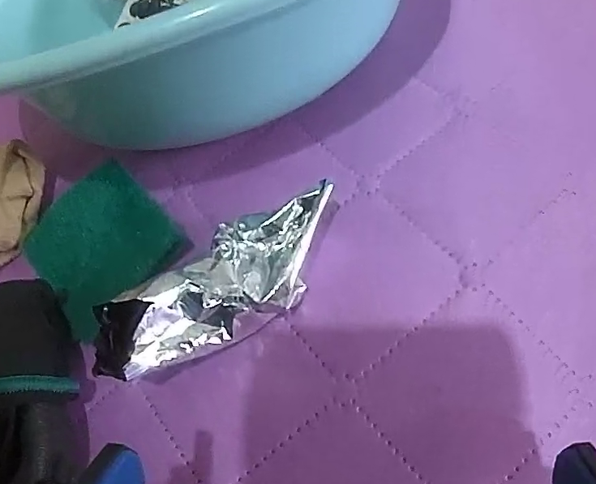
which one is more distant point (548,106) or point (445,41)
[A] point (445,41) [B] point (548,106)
A
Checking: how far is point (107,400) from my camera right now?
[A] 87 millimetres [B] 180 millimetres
B
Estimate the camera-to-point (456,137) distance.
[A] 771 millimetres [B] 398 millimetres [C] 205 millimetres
C
